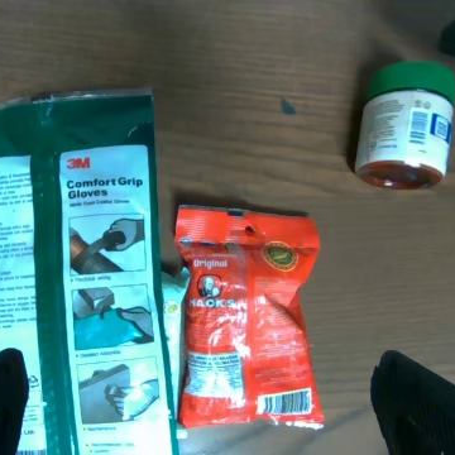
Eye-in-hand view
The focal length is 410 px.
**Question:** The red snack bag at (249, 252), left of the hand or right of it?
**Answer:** right

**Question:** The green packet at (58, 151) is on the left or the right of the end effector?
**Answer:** left

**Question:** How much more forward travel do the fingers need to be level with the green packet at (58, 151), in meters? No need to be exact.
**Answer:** about 0.21 m

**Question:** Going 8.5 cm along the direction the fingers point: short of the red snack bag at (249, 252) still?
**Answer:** yes

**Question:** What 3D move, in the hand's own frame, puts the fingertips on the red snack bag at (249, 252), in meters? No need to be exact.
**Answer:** right by 0.04 m, then down by 0.08 m, then forward by 0.19 m

